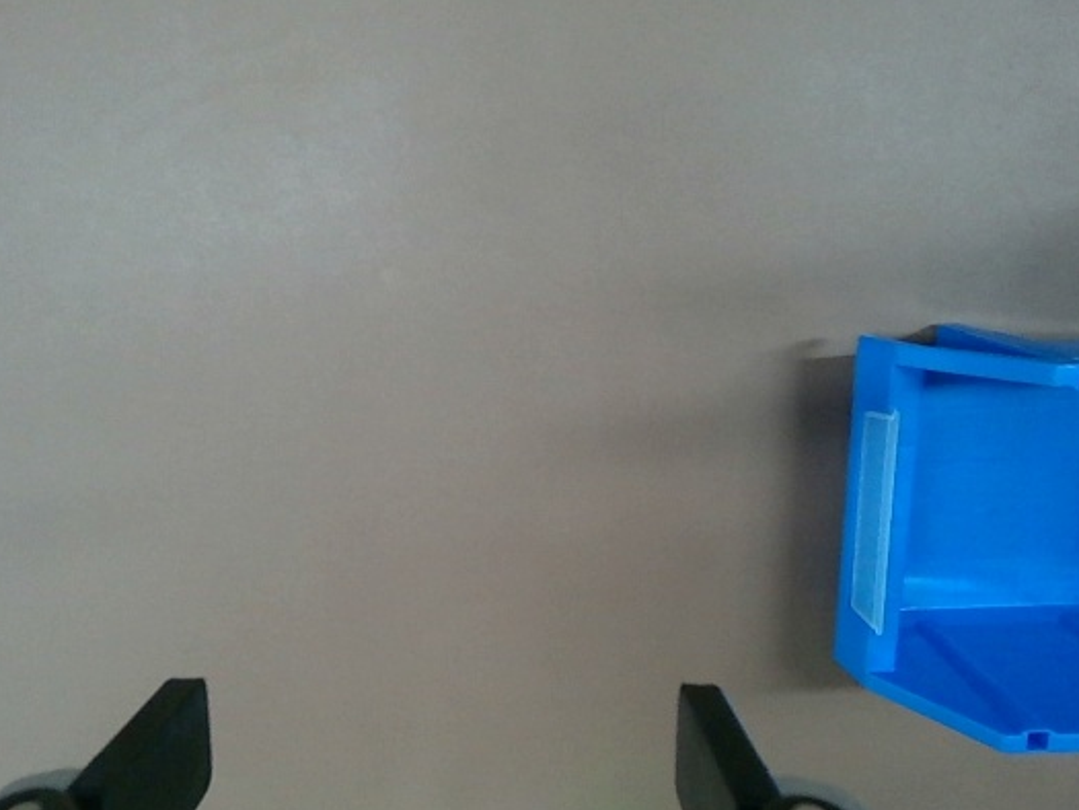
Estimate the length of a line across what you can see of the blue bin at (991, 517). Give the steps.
Physical size ≈ 25.8 cm
Edge pixels: (988, 332), (988, 743)
Size in the image = 743 - 332 = 411 px
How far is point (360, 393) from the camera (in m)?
0.589
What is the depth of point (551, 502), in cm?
60.3
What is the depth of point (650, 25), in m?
0.522
